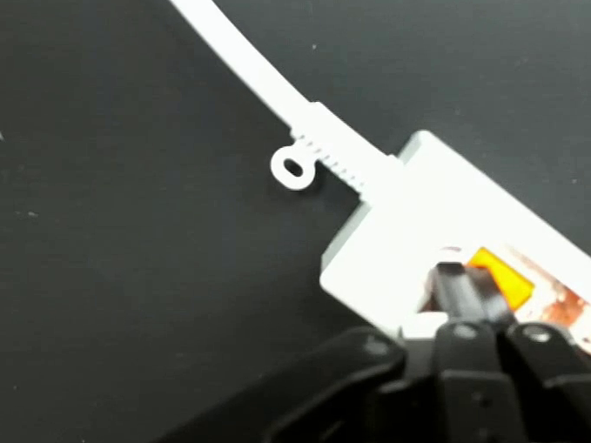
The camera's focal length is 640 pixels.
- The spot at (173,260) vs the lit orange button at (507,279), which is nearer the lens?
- the lit orange button at (507,279)
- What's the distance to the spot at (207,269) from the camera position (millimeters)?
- 214mm
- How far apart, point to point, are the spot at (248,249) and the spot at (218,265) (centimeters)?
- 1.2cm
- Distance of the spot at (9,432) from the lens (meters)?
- 0.236m
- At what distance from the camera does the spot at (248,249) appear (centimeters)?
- 21.1cm
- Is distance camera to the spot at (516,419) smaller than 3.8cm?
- no
